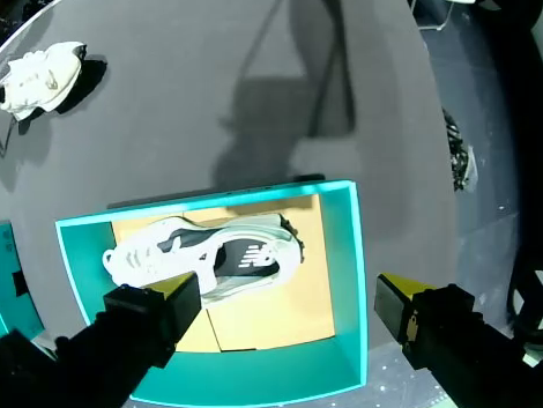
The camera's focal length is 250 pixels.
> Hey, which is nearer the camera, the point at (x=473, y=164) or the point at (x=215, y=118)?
the point at (x=215, y=118)
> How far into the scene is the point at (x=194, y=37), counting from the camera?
about 34.2 cm
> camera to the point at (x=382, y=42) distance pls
about 35.4 cm
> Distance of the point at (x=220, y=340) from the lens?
about 38.6 cm
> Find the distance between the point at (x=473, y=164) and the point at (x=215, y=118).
about 159.3 cm
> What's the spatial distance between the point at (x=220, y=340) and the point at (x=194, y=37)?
about 53.4 cm
